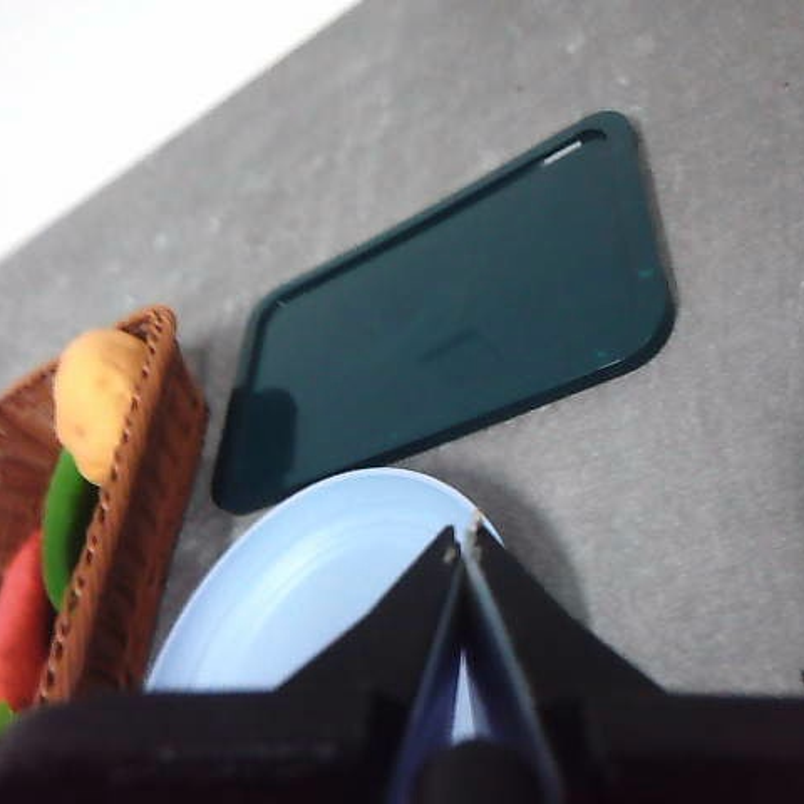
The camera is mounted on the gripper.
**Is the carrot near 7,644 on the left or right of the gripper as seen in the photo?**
left

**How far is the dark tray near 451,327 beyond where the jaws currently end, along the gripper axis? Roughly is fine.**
26 centimetres

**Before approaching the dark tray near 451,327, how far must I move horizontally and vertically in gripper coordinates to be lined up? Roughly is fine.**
left by 1 centimetre, then down by 3 centimetres

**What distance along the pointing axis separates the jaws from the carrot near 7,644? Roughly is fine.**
22 centimetres

